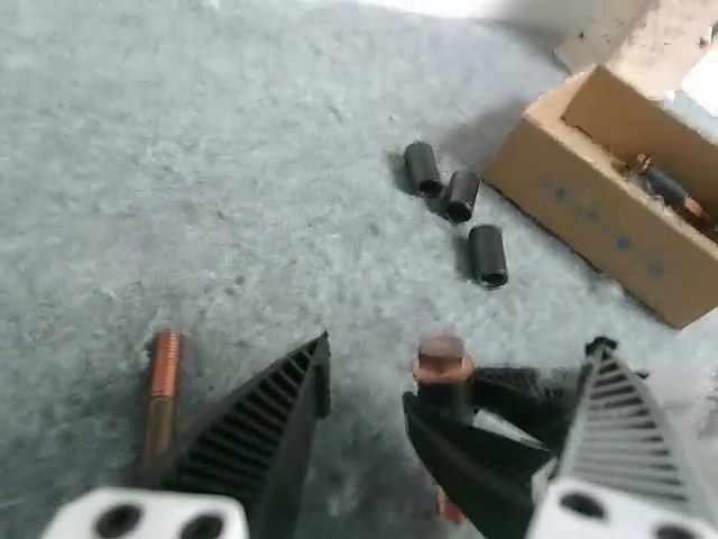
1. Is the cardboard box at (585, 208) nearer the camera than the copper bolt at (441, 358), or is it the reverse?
the copper bolt
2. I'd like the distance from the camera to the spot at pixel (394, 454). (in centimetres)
about 19.3 cm
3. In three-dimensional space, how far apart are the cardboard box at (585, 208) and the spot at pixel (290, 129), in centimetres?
about 17.7 cm
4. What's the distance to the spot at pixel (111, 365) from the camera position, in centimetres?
about 18.1 cm
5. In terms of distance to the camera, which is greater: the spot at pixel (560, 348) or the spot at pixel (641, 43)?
the spot at pixel (641, 43)
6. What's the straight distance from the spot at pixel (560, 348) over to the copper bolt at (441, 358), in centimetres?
about 12.4 cm
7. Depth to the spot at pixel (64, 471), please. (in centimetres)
about 15.6 cm
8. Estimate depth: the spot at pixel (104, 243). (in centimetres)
about 21.0 cm
